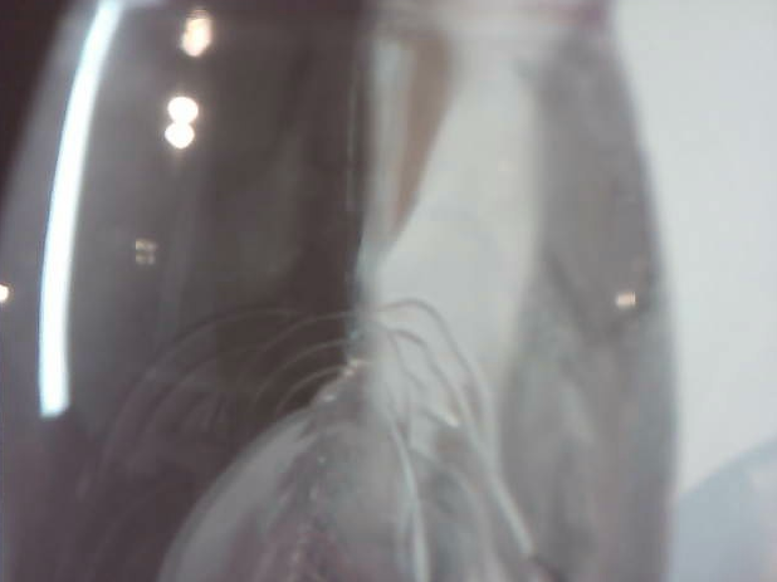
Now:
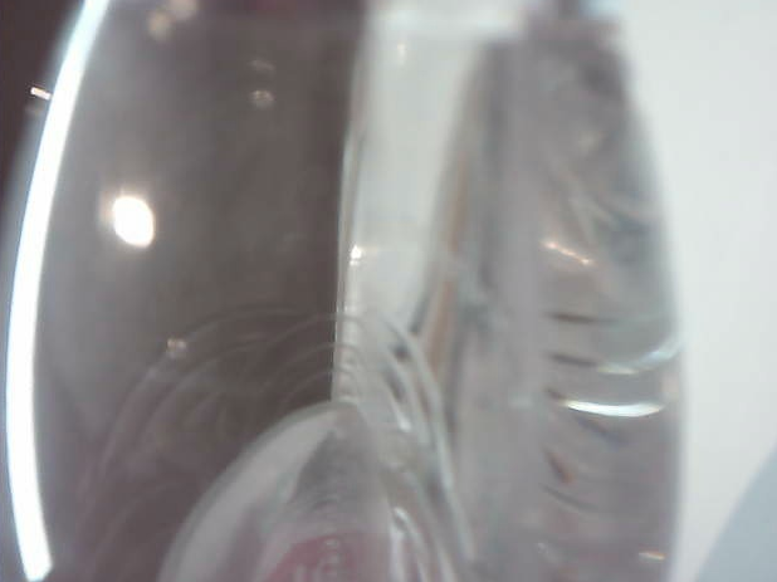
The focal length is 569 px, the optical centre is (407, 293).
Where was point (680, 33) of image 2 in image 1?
[664, 142]
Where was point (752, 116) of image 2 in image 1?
[706, 237]
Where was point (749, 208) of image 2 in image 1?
[681, 315]
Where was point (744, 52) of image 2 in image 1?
[716, 180]
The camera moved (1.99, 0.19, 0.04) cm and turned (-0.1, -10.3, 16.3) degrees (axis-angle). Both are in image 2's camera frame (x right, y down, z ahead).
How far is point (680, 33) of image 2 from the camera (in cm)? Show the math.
Same point in image 1: (664, 142)
Lens distortion: small
With the camera's turn undone = (664, 142) rotated by (0.1, 10.3, -16.3) degrees = (737, 38)
Parallax in x = 737 − 680 = 57 px
Pixels from centre = 737 − 407 = 330 px
Depth = (focal length × move right − pixels from centre × move ahead) / parallax = (569 × 1.99 − 330 × 0.04) / 57 = (1132.31 − 13.2) / 57 = 1119.11 / 57 = 19.6 cm
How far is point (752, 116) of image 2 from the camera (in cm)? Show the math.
Same point in image 1: (706, 237)
Lens distortion: small
With the camera's turn undone = (706, 237) rotated by (0.1, 10.3, -16.3) degrees = (818, 122)
Parallax in x = 818 − 752 = 66 px
Pixels from centre = 818 − 407 = 411 px
Depth = (focal length × move right − pixels from centre × move ahead) / parallax = (569 × 1.99 − 411 × 0.04) / 66 = (1132.31 − 16.44) / 66 = 1115.87 / 66 = 16.9 cm
